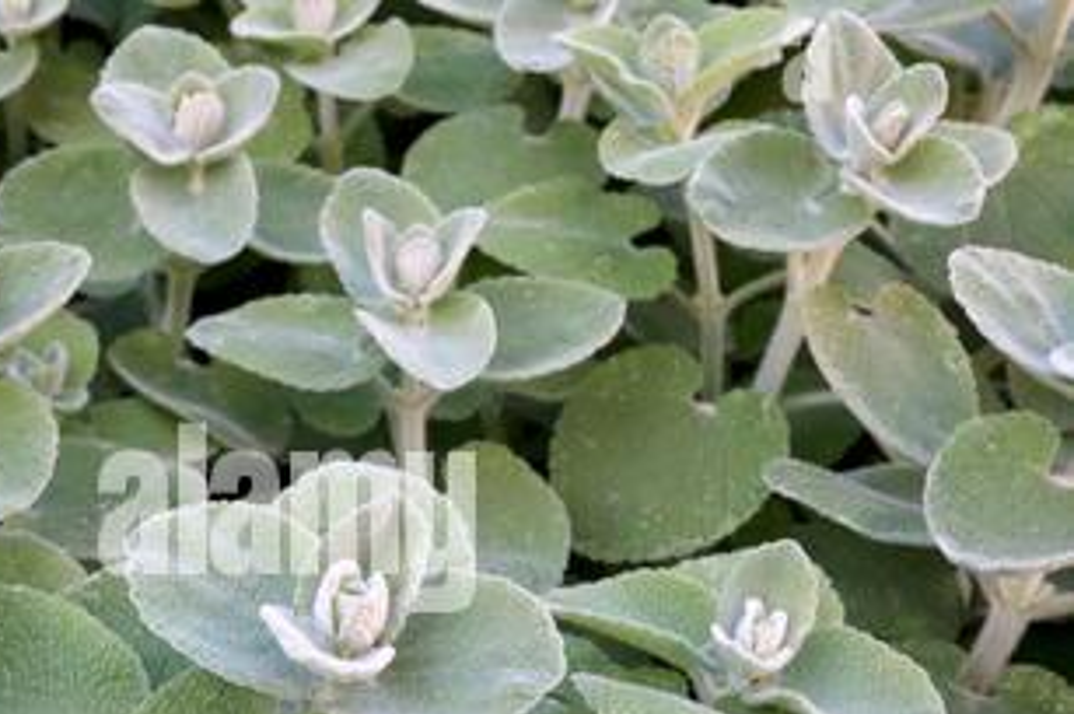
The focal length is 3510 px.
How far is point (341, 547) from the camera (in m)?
0.63
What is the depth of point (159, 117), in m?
0.78
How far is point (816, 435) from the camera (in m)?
0.80
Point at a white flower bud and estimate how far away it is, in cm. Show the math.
Pixel: (351, 607)
Edges: (344, 561), (358, 656)
Size in pixels = sqrt((358 - 344)**2 + (656 - 561)**2) = 96 px
Real size ~ 1.7 cm
Depth = focal length * real size / size in pixels = 3510 * 1.7 / 96 = 62.2 cm
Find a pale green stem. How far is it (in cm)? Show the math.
Pixel: (708, 309)
Edges: (694, 215), (718, 397)
Size in pixels = sqrt((718 - 694)**2 + (397 - 215)**2) = 184 px
Real size ~ 4.2 cm
Depth = focal length * real size / size in pixels = 3510 * 4.2 / 184 = 80.1 cm
